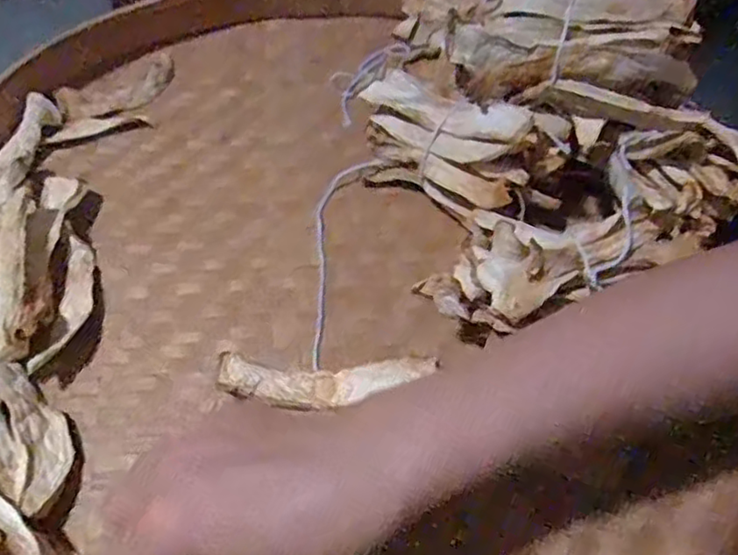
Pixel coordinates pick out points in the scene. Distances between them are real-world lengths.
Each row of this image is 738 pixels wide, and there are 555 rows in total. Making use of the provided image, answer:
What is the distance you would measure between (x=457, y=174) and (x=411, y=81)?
7.4 centimetres

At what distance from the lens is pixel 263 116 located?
1.720ft

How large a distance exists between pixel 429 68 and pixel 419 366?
0.210m

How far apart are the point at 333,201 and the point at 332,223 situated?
0.020 metres

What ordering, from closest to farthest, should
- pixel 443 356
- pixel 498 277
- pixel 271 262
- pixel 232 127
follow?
pixel 498 277 < pixel 443 356 < pixel 271 262 < pixel 232 127

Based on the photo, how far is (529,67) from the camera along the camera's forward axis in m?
0.398

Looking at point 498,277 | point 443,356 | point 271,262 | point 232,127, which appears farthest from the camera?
point 232,127

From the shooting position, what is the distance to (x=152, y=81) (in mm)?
538

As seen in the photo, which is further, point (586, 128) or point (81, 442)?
point (586, 128)

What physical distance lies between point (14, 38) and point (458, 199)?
1469mm

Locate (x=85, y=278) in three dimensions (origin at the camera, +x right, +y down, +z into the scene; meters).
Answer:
(-0.185, 0.001, 0.425)

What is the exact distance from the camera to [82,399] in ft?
1.284

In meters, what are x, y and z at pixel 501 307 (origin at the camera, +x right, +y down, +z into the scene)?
(0.070, 0.016, 0.346)

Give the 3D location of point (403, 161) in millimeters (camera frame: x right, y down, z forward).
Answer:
(24, -81, 459)

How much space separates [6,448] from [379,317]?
0.223m

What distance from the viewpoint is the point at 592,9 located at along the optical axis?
1.280ft

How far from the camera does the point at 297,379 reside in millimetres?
384

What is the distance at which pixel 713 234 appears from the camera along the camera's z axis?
0.422 metres

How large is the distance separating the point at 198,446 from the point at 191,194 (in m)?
0.262

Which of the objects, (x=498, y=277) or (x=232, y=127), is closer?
(x=498, y=277)

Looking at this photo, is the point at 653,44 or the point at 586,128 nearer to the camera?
the point at 653,44

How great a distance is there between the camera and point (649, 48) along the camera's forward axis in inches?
14.85

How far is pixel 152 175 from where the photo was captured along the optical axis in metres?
0.488
